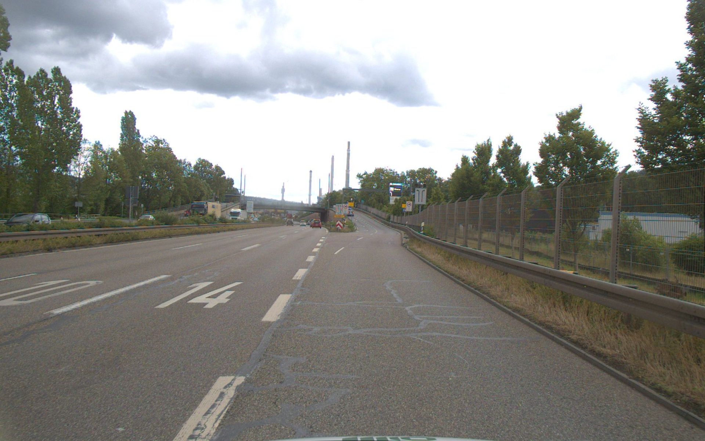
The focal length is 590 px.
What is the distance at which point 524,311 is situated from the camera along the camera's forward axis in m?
9.32

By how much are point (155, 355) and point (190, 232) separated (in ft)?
135

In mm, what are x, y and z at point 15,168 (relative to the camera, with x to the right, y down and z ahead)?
(-39463, -5326, 68239)

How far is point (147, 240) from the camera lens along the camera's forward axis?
35.1 meters

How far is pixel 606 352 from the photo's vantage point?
6478 mm

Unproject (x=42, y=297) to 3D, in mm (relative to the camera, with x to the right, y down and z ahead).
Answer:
(-5730, 1390, 10739)

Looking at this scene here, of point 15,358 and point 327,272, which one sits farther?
point 327,272

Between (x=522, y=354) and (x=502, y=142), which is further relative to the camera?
(x=502, y=142)

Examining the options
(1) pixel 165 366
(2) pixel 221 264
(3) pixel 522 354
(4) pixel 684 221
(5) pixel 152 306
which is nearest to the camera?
(1) pixel 165 366

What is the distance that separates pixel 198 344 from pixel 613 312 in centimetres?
551

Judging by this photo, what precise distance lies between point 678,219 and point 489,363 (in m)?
3.48

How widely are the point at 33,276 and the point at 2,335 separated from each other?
25.4ft

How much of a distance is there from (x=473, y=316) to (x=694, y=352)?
12.1 feet

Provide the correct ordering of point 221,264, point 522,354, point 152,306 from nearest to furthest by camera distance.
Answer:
point 522,354 → point 152,306 → point 221,264

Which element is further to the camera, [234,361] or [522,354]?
[522,354]

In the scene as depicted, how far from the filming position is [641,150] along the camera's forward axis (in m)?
12.0

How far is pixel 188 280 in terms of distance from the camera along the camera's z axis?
13951 mm

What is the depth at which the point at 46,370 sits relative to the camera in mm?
5675

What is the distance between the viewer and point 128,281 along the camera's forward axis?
44.8 ft

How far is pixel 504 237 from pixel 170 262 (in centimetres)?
1071

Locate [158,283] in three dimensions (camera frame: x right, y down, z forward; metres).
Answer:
(-4.46, 1.41, 13.23)

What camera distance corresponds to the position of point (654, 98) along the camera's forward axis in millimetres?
11293

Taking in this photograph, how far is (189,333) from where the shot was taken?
25.0 ft
